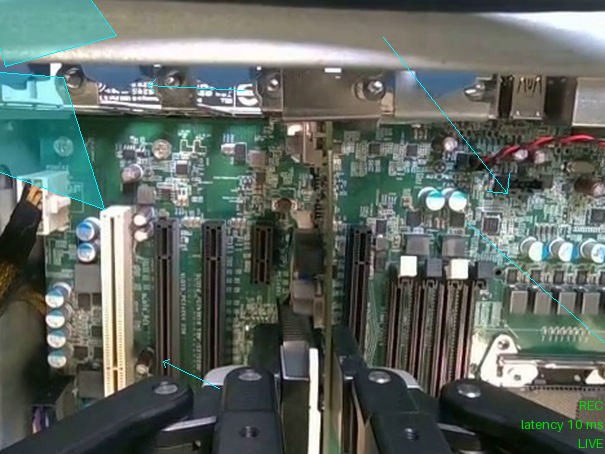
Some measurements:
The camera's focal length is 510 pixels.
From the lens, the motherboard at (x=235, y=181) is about 21 cm away.
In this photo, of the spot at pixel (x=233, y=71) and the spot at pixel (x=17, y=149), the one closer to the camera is the spot at pixel (x=233, y=71).
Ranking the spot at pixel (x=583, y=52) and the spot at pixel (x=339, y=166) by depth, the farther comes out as the spot at pixel (x=339, y=166).
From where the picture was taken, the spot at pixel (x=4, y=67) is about 9 cm away.
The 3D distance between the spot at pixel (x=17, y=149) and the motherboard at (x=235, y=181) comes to 9 cm.
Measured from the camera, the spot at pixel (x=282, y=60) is 6 cm away.
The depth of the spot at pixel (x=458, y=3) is 6 cm.
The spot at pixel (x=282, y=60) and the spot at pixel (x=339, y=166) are 16 cm apart.
